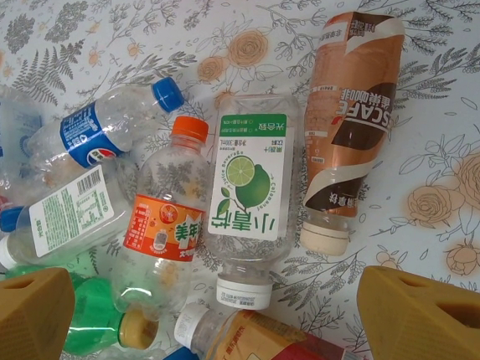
**Seen from the camera, which is farther off, the white barcoded label located at (66,214) or the green lime label located at (248,185)?**
The white barcoded label

**Seen from the camera, which is farther off, the brown coffee bottle or the orange label located at (167,223)?**
The orange label

**How wide should I open the fingers to get around the brown coffee bottle?**
5.2 centimetres

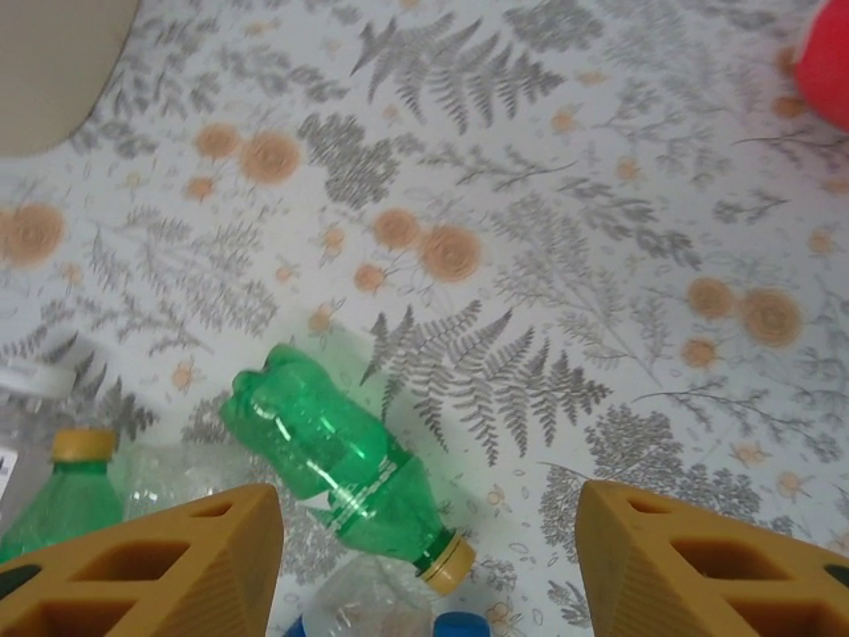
**How wide should I open the fingers to get around the green bottle?**
5.7 centimetres

